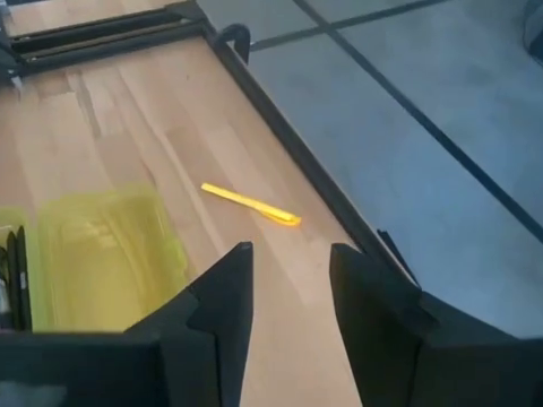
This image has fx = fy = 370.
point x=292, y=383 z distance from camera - 379 mm
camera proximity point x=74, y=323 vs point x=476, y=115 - point x=74, y=323
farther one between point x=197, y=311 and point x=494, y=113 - point x=494, y=113
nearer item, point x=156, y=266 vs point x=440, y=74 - point x=156, y=266
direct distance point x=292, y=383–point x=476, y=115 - 2129 mm
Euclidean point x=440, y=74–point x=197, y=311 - 2518 mm
